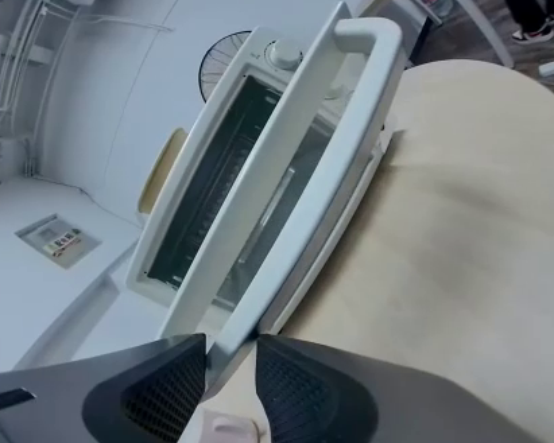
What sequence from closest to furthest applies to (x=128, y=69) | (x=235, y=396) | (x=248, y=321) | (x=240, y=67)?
(x=248, y=321), (x=240, y=67), (x=235, y=396), (x=128, y=69)

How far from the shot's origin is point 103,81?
1.19 meters

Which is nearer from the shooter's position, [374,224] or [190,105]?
[374,224]

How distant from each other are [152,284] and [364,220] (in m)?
0.32

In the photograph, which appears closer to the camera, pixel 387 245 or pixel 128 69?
pixel 387 245

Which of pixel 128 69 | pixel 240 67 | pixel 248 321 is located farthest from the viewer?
pixel 128 69

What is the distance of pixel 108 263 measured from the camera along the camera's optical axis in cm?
110.1

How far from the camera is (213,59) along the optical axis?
965 millimetres

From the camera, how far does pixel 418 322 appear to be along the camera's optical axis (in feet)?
0.51

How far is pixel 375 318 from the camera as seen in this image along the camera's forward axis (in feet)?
0.64

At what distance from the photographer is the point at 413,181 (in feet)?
0.79

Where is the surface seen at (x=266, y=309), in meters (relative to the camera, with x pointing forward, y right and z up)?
(0.097, -0.004, -0.044)

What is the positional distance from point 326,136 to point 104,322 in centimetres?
143.1

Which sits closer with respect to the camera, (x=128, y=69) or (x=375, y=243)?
(x=375, y=243)

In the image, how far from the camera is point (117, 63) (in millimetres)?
1172

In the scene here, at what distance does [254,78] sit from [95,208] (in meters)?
2.04

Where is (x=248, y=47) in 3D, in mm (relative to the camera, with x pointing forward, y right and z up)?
(225, -27, 230)

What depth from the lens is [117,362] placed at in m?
0.05

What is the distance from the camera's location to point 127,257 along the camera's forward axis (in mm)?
1313

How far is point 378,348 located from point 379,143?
26.5 cm

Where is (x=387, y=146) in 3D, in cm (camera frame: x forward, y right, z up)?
(32.1, 18.5, 12.4)

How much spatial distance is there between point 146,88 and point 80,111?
0.71 m

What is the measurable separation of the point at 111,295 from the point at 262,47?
1530 mm
